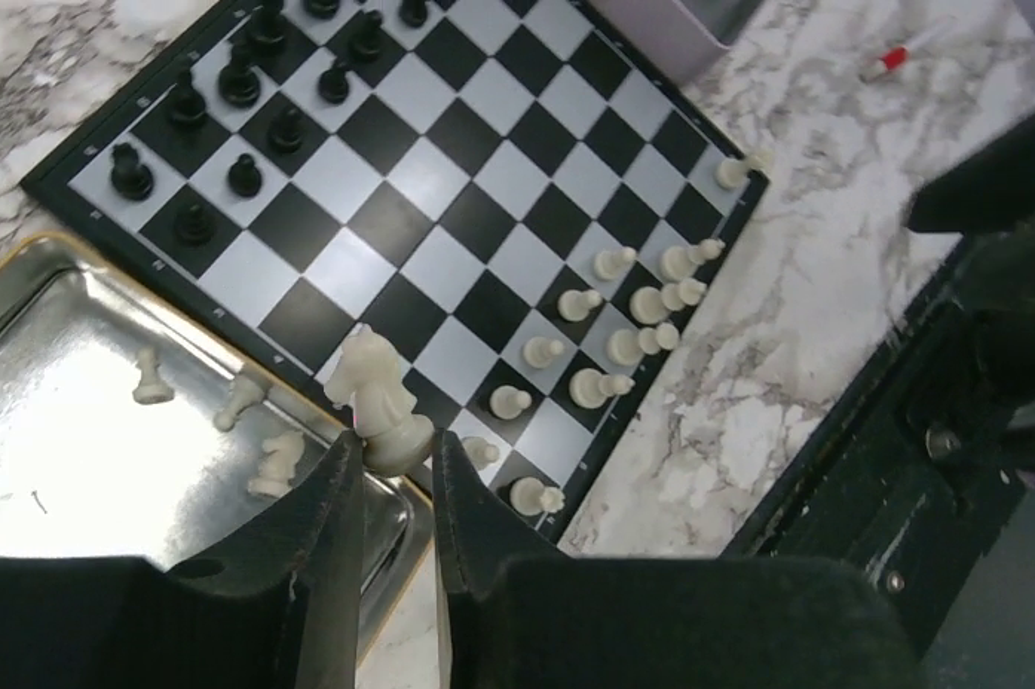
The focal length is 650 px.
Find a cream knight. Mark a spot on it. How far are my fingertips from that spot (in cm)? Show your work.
Where the fingertips would meet: at (399, 445), depth ≈ 14.9 cm
Cream knight: at (377, 389), depth ≈ 13.7 cm
Forward = object depth − fingertip depth = 13.7 − 14.9 = -1.2 cm
Right of the fingertips ≈ -0.4 cm
Down from the fingertips ≈ -1.3 cm
Straight-line distance = √(forward² + right² + down²) = √((-1.2)² + (-0.4)² + (-1.3)²) = 1.8 cm
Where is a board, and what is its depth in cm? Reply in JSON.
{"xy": [435, 180], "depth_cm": 31.4}
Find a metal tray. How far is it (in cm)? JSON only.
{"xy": [48, 446], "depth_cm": 25.9}
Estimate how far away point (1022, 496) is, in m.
0.434
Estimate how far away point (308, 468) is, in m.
0.288
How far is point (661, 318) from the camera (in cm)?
33.8
